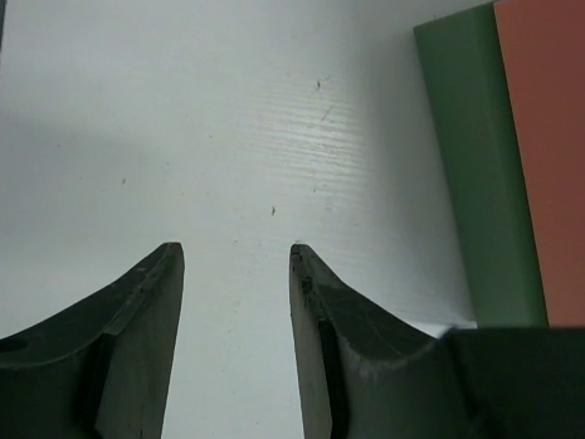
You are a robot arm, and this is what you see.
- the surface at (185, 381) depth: 0.30 m
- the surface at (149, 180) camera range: 0.27 m
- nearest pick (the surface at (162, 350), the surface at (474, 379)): the surface at (474, 379)
